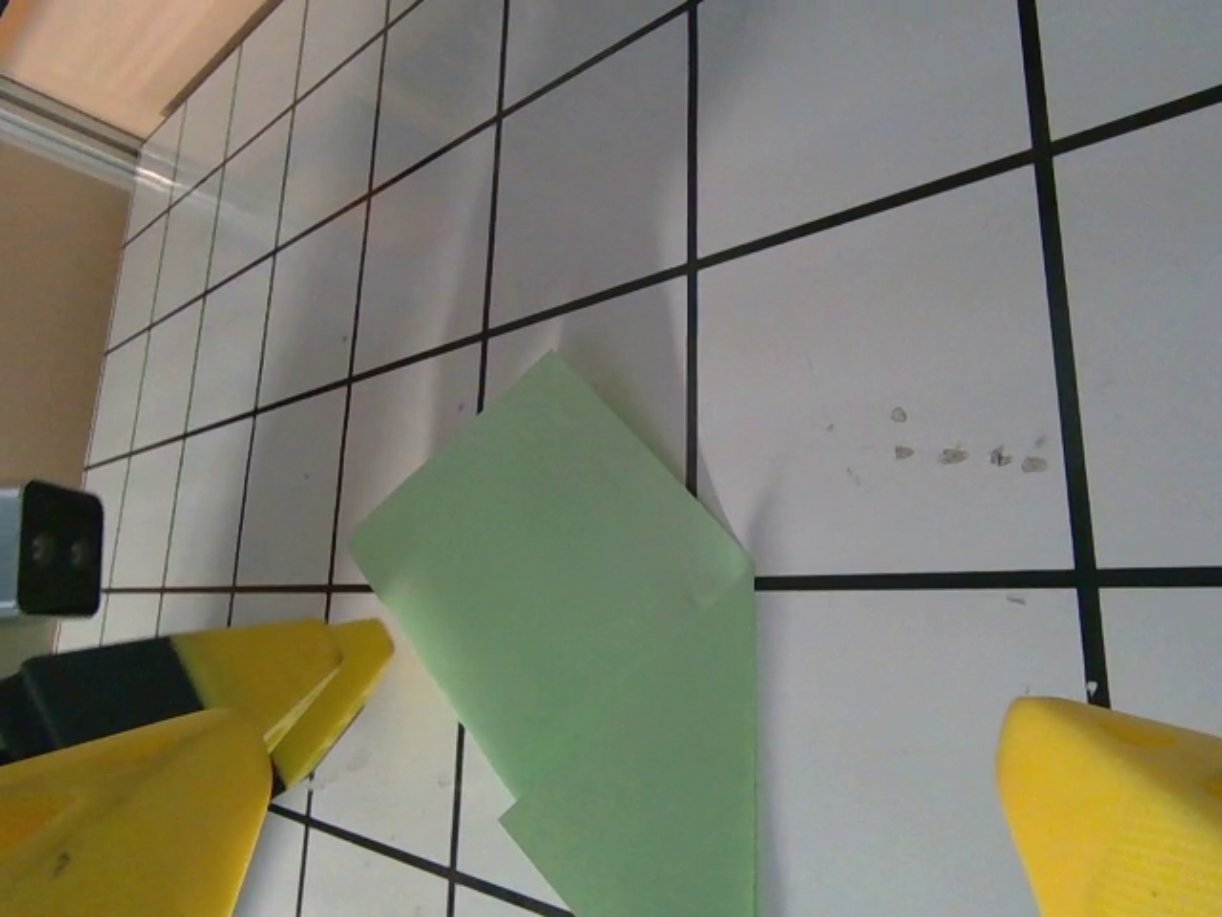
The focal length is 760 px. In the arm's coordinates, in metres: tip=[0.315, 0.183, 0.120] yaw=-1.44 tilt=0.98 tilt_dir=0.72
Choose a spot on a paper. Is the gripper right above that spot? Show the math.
Paper: at (592, 650)
Where the gripper would land: (929, 718)
Error right in the picture ~ -0.091 m
Error up in the picture ~ 0.020 m
Picture right, in the arm's axes = (cos(yaw), sin(yaw)) = (cos(-1.44), sin(-1.44)) = (0.130, -0.991)
Picture up, in the arm's axes = (-sin(yaw), cos(yaw)) = (0.991, 0.130)
Move = error right * picture right + error up * picture up = -0.091 * (0.130, -0.991) + 0.020 * (0.991, 0.130) = (0.008, 0.093) m
New position = tip + move = (0.315, 0.183) + (0.008, 0.093) = (0.323, 0.276) m
Distance to move = sqrt(0.008**2 + 0.093**2) = 0.093 m
Lined up (within 0.02 m)? 0.093 >= 0.02, so no
